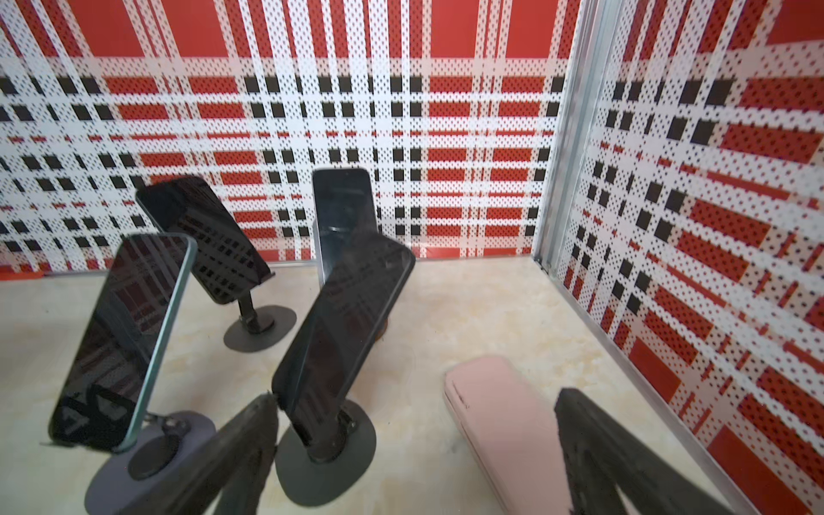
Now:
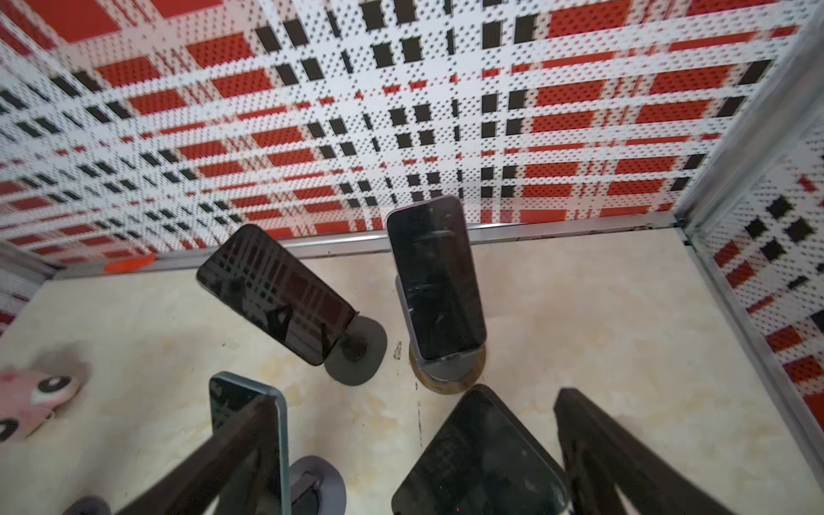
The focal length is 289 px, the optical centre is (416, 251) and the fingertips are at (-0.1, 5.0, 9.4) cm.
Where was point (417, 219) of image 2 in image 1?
[338, 180]
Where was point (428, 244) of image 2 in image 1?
[347, 200]
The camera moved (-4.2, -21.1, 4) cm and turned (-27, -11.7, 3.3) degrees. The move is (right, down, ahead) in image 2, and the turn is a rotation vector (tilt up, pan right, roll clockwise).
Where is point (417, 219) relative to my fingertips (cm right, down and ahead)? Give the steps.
Same point in image 1: (338, 180)
Lens distortion: small
Corrected for the turn = (338, 180) rotated by (27, 11.7, -3.3) degrees = (378, 13)
Shift in y = 13 - 219 = -206 px
Pixels from centre = 13 - 251 = -238 px
Depth = (focal length * move down - pixels from centre * move ahead) / shift = (289 * (-21.1) - (-238) * 4) / (-206) = (-6097.9 - (-952)) / (-206) = -5145.9 / (-206) = 25.0 cm
Right of the camera: about 0.0 cm
Down from the camera: about -2.6 cm
From the fingertips = (right, down, depth) - fingertips = (0.0, -2.6, 25.0) - (-0.1, 5.0, 9.4) = (0.1, -7.6, 15.6) cm
Would closing now pinch that exact spot? no
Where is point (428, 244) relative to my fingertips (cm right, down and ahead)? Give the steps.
Same point in image 1: (347, 200)
Lens distortion: small
Corrected for the turn = (347, 200) rotated by (27, 11.7, -3.3) degrees = (392, 41)
Shift in y = 41 - 244 = -203 px
Pixels from centre = 41 - 251 = -210 px
Depth = (focal length * move down - pixels from centre * move ahead) / shift = (289 * (-21.1) - (-210) * 4) / (-203) = (-6097.9 - (-840)) / (-203) = -5257.9 / (-203) = 25.9 cm
Right of the camera = (x - centre x) * depth / focal length = (428 - 416) * 25.9 / 289 = 1.1 cm
Down from the camera = (y - centre y) * depth / focal length = (244 - 251) * 25.9 / 289 = -0.6 cm
From the fingertips = (right, down, depth) - fingertips = (1.1, -0.6, 25.9) - (-0.1, 5.0, 9.4) = (1.2, -5.6, 16.5) cm
Would closing now pinch that exact spot? no
